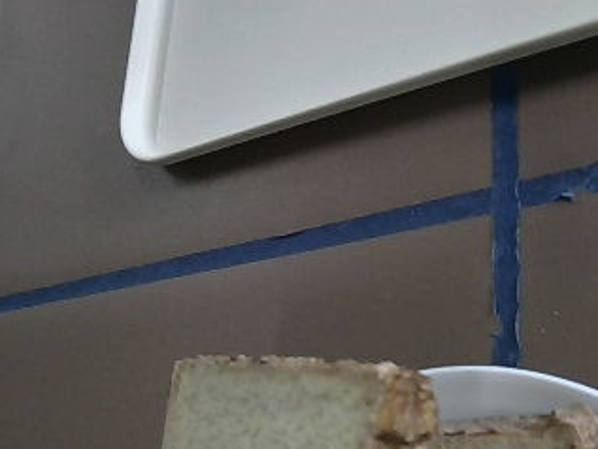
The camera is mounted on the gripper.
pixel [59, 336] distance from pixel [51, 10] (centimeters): 22.7
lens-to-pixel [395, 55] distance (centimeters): 35.0
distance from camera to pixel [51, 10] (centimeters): 55.7
